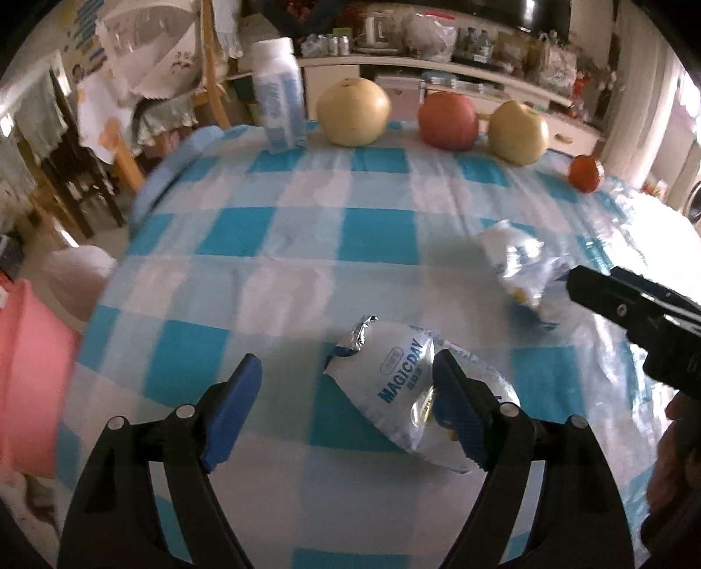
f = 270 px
Question: Could you figure out which of point (489,307) and point (440,254) is farther away?
Answer: point (440,254)

Question: Could you figure out which of point (320,265) and point (187,420) is farther away?
Answer: point (320,265)

Question: I want to know how far point (491,215) is from the camera.
Answer: 19.9 cm

Question: What is the distance between the camera and point (439,180)?
Answer: 22.8 cm

Question: Need depth of point (508,215) from the camera.
Answer: 19.8 cm

Question: How far is point (491,215) away from point (187,420)?
Answer: 24.1 cm

Question: Please determine how far apart point (439,180) and point (489,307) are.
Answer: 13.7 cm

